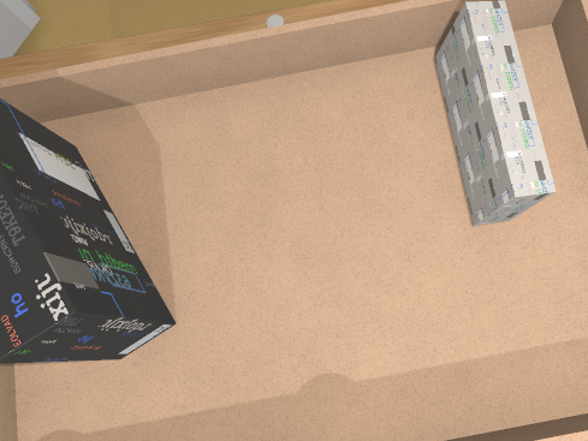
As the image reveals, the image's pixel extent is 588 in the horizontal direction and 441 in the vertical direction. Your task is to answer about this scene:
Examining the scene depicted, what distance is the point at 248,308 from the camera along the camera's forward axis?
0.521 metres

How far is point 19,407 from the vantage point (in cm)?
53.9

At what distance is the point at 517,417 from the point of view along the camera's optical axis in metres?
0.451

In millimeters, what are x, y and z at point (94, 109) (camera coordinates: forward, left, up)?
(596, 202, 113)

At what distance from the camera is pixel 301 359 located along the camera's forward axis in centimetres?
50.0

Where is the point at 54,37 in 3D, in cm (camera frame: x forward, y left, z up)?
(171.0, 68.3, 53.1)

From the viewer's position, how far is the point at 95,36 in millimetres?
1687

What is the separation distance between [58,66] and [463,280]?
484 millimetres

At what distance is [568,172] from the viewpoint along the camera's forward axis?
0.494 m

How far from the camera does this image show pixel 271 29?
1.657 ft

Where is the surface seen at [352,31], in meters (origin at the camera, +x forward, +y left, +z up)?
(0.511, -0.058, 0.178)

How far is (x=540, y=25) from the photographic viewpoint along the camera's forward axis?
0.534 metres

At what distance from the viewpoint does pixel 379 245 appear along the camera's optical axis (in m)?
0.512

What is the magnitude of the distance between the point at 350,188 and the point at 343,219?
0.107 ft
